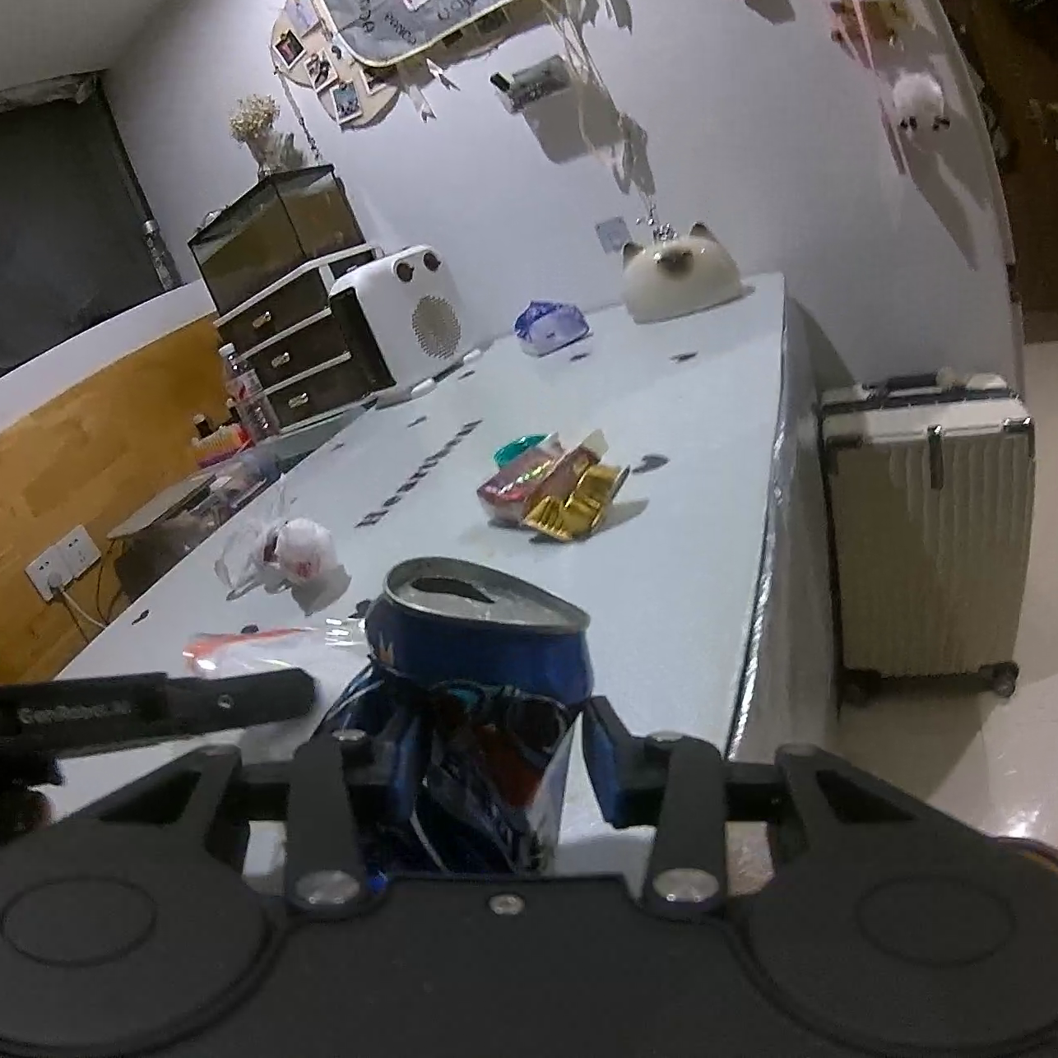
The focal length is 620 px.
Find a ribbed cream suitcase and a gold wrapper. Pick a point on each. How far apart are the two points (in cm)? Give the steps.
Ribbed cream suitcase: pixel (930, 461), depth ≈ 71.6 cm
Gold wrapper: pixel (573, 517), depth ≈ 37.3 cm
Difference in the image plane ≈ 56.8 cm
Depth difference = 71.6 − 37.3 = 34.3 cm
Distance = √(difference in the image plane² + depth difference²) = √(56.8² + 34.3²) = 66.4 cm
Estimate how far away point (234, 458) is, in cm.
117.6
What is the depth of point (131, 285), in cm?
123.8
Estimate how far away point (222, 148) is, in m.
1.09
